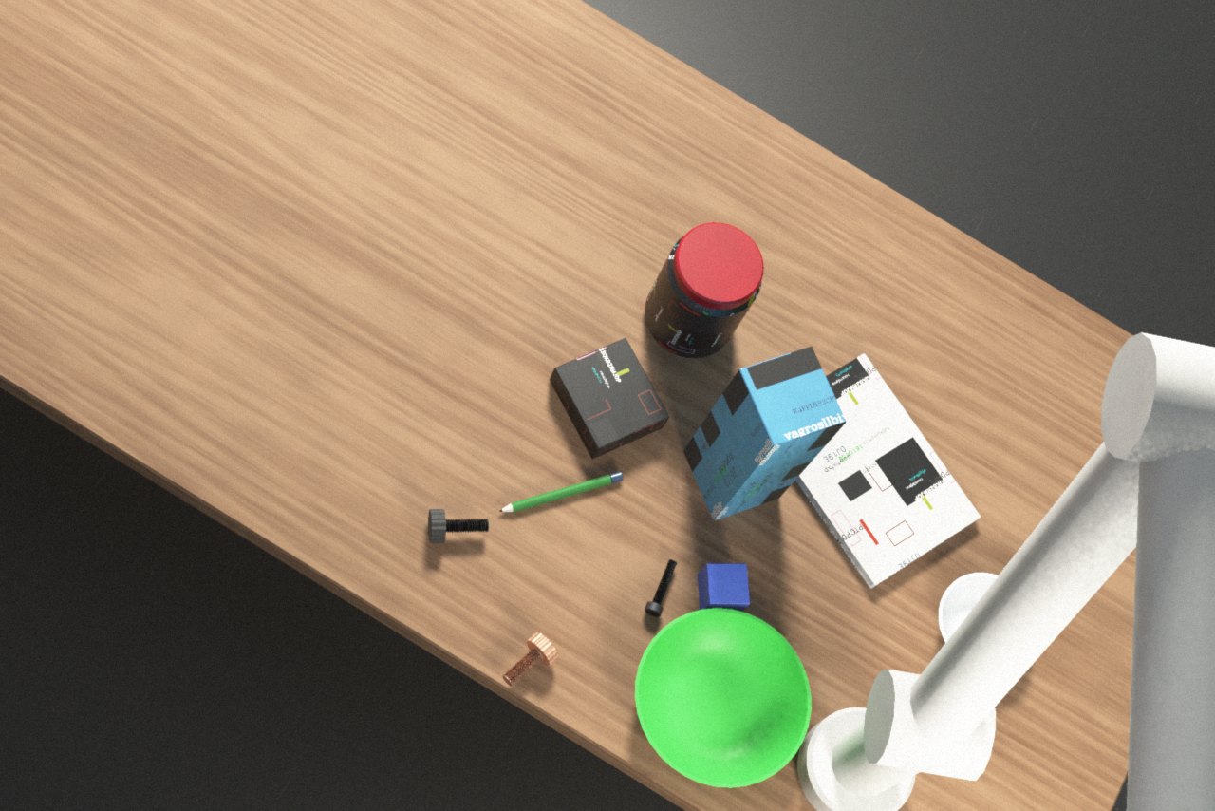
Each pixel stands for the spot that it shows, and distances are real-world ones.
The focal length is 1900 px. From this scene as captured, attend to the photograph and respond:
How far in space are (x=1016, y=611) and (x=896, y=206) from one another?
2.173 ft

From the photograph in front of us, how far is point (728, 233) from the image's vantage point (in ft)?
5.408

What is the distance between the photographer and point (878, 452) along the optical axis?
172.1cm

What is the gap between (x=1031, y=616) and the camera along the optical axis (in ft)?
4.111

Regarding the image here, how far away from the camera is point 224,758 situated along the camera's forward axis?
2120 mm

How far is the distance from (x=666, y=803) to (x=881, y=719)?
0.809 m

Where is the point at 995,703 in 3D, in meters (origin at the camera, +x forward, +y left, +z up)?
(1.362, -0.278, -0.214)

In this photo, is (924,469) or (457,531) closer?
(457,531)

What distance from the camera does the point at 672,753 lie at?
1.576 metres

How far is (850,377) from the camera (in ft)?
5.719

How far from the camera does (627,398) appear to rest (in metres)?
1.674

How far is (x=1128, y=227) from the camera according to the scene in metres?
2.612

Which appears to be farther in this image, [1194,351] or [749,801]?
[749,801]

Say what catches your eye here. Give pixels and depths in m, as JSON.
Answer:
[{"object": "cube", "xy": [723, 587], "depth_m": 1.621}]

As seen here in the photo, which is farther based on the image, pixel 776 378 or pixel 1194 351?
pixel 776 378

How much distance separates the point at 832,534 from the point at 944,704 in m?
0.346

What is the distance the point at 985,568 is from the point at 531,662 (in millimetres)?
432

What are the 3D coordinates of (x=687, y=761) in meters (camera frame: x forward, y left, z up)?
(1.580, -0.067, -0.296)
